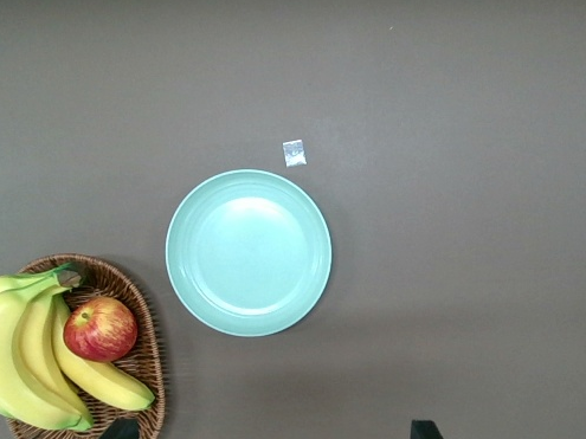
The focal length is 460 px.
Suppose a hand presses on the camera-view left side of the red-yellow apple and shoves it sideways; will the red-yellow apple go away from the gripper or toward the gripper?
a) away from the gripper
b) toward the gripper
b) toward the gripper

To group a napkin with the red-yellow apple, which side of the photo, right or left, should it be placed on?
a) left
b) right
a) left

